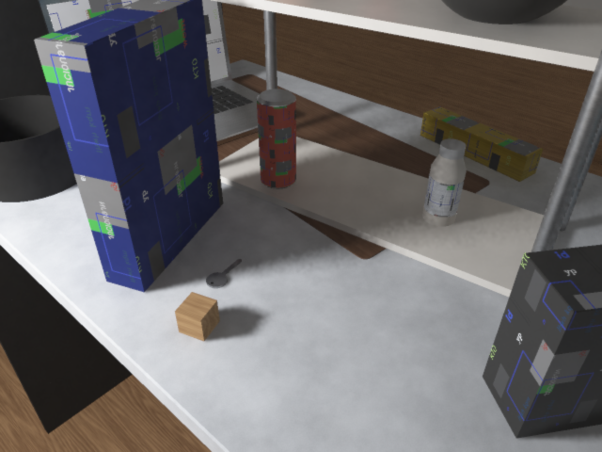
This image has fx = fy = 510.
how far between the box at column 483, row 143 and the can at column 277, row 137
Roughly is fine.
It comes to 35 cm.
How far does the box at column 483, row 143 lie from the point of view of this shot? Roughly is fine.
Maybe 81 cm.
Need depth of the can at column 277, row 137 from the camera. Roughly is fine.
It's roughly 69 cm from the lens.
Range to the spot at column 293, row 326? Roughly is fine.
About 55 cm from the camera.
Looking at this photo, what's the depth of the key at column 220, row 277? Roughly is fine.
Roughly 60 cm from the viewpoint.
